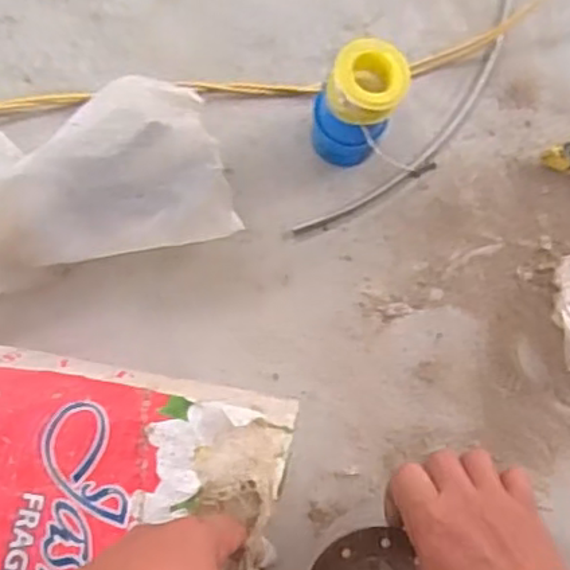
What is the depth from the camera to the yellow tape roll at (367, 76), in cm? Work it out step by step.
Edge pixels: (366, 38), (366, 126)
Actual span parallel to the image plane ≈ 6.1 cm
Span in pixels = 126 - 38 = 88 px
Focal length ≈ 770 px
Depth = focal length * actual span / span in pixels = 770 * 6.1 / 88 = 53.4 cm
